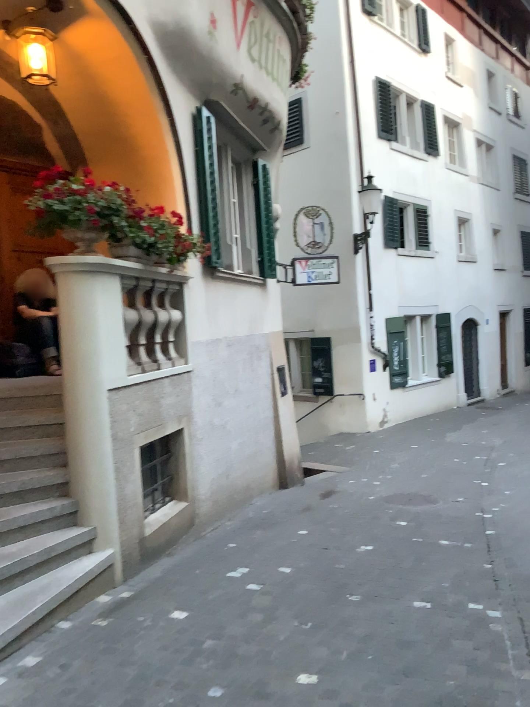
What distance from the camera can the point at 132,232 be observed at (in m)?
4.39

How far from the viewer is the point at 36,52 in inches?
163

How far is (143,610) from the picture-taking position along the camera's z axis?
140 inches

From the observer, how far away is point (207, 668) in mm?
2879

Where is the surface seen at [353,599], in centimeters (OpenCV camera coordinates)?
(57, 162, 376)

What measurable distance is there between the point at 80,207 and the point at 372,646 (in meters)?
3.19

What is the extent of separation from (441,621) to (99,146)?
3790 millimetres

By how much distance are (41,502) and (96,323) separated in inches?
49.0

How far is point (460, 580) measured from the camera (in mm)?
4109

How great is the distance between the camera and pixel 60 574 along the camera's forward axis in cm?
359

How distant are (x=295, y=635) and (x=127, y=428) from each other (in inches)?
74.7

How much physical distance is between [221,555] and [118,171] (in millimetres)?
2994

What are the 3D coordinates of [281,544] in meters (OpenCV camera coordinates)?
(0.15, 1.66, 4.93)

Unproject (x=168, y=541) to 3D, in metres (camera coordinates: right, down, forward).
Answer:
(-0.78, 1.60, 4.82)

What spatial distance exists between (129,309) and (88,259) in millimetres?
790

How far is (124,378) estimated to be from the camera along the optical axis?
4324 mm

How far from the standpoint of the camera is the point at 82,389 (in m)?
4.06

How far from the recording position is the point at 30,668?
9.46 ft
